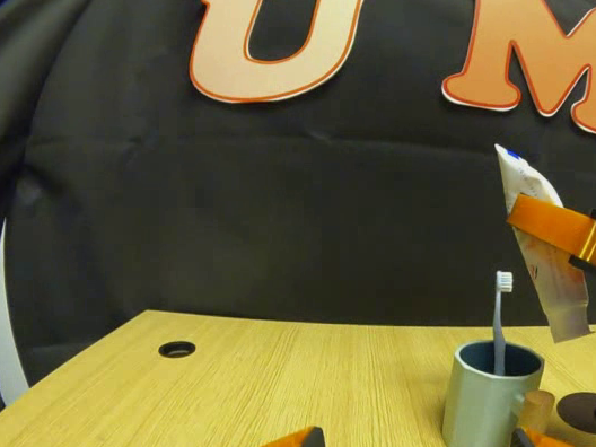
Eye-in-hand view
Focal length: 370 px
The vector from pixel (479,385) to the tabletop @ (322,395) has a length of 19.2 cm.
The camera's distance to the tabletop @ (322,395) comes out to 35.1 cm.
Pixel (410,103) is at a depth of 47.9 cm.
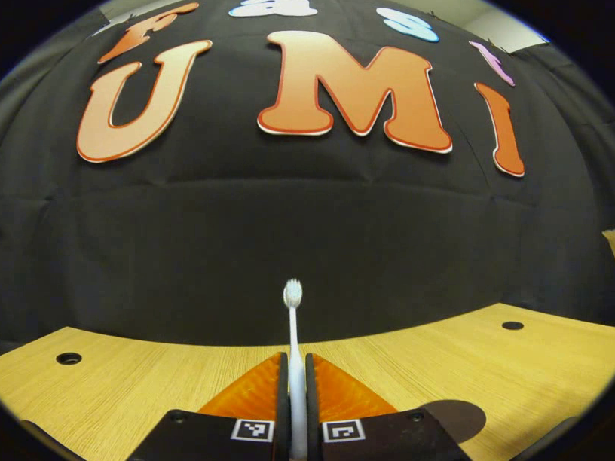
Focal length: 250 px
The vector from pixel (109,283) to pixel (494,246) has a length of 82.6 cm.
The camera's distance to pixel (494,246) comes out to 45.8 cm.
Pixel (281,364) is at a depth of 10.8 cm.
